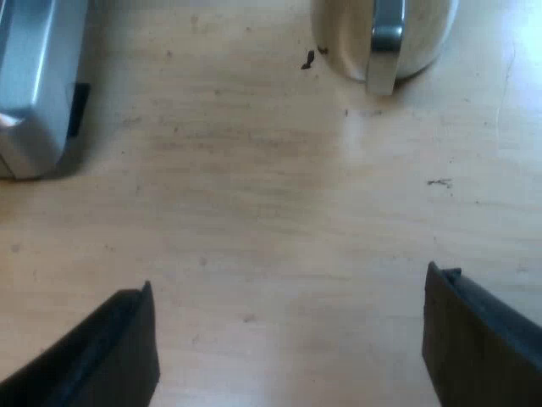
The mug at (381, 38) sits 8.5 inches from the camera.
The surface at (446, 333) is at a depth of 4.0 inches.
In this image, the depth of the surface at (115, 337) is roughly 3.5 inches.
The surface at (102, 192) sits 11.5 inches from the camera.
